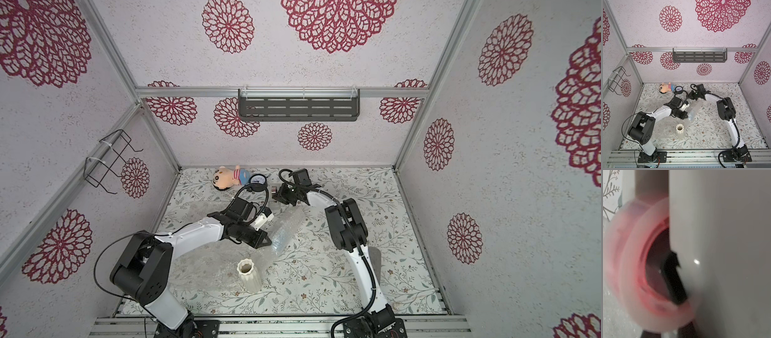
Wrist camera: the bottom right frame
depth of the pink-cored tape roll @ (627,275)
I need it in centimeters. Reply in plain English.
Estimated at 7.6 cm.

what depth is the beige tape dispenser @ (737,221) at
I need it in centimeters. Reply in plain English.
It's about 7.1 cm away.

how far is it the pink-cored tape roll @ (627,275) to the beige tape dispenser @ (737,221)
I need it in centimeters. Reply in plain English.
Just about 3.8 cm.

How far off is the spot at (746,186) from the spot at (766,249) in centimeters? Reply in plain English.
It's about 2.3 cm.

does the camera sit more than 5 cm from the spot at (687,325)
yes

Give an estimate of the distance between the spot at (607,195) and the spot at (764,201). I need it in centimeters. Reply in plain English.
roughly 19.5 cm

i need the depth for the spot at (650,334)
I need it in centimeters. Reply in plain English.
8.8 cm or so.

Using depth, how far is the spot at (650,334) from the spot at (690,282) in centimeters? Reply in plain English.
2.5 cm

